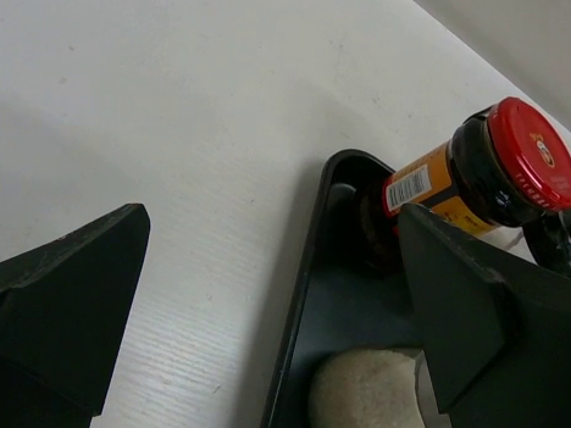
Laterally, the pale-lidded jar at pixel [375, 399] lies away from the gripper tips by 0.05 metres right.
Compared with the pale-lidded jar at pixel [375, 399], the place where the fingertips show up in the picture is higher.
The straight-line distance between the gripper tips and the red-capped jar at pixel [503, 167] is 0.14 metres.
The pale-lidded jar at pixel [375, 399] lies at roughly 0.22 metres from the camera.
